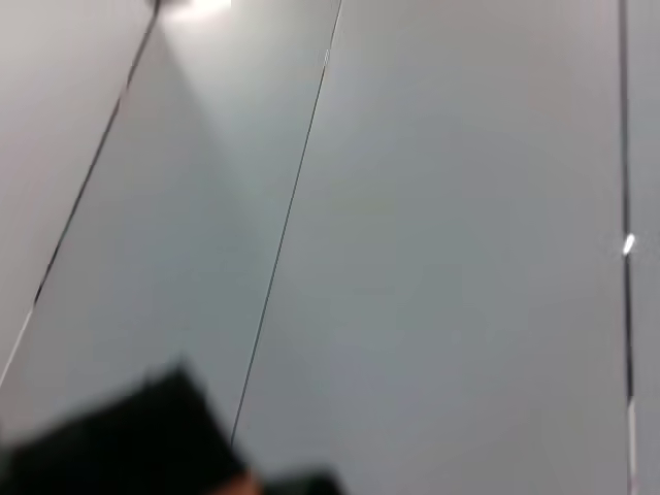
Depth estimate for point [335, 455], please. Approximately 24.8 in.
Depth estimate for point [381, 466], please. Approximately 23.8 in.
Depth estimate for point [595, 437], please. Approximately 21.0 in.
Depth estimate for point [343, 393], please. Approximately 25.9 in.
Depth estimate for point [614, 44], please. Approximately 27.9 in.
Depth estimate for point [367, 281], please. Approximately 28.1 in.
